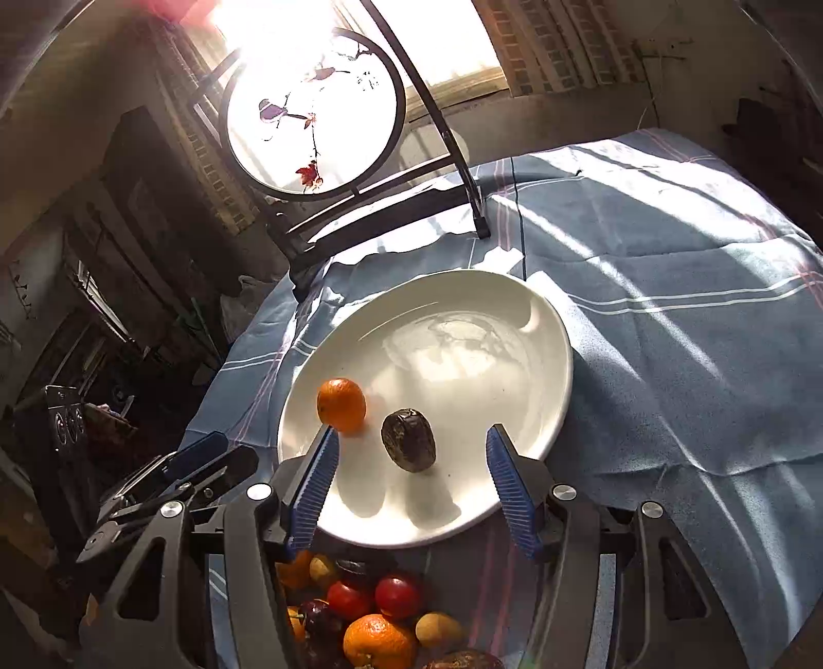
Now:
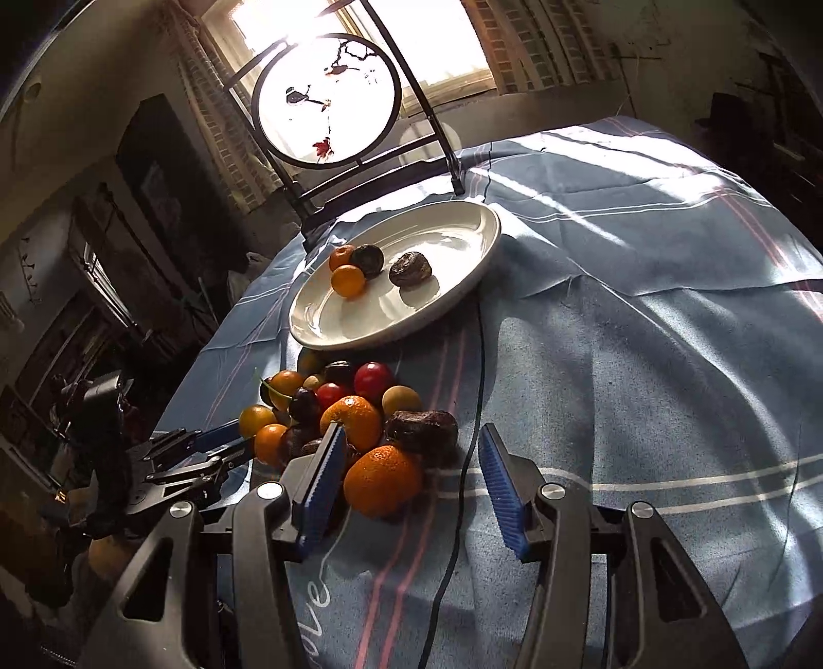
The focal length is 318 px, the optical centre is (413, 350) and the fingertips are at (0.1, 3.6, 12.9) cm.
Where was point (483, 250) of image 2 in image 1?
[544, 381]
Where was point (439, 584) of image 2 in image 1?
out of view
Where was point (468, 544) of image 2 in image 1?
out of view
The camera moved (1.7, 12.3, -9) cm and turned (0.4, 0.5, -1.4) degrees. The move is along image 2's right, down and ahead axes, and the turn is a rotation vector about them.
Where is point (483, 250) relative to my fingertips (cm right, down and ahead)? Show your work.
In image 1: (544, 381)
Lens distortion: small
Without the rotation = (544, 381) rotated by (-0.4, -0.5, 1.4) degrees = (540, 386)
Parallax in y = 386 − 250 = 136 px
Pixels from centre = 386 − 350 = 36 px
Depth = (focal length × move down − pixels from centre × move ahead) ÷ parallax = (318 × 12.3 − 36 × (-9)) ÷ 136 = (3911.4 − (-324)) ÷ 136 = 4235.4 ÷ 136 = 31.1 cm
Right of the camera ≈ 7.2 cm
Down from the camera ≈ -10.4 cm
From the fingertips = (right, down, depth) − fingertips = (7.2, -10.4, 31.1) − (0.1, 3.6, 12.9) = (7.1, -14.0, 18.2) cm
Between the fingers? no
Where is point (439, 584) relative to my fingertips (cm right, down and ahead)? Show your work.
In image 1: out of view, so can't triangulate
Depth by eye ≈ 12.2 cm
Right of the camera ≈ 1.2 cm
Down from the camera ≈ 11.2 cm
From the fingertips = (right, down, depth) − fingertips = (1.2, 11.2, 12.2) − (0.1, 3.6, 12.9) = (1.1, 7.6, -0.7) cm
Between the fingers? no
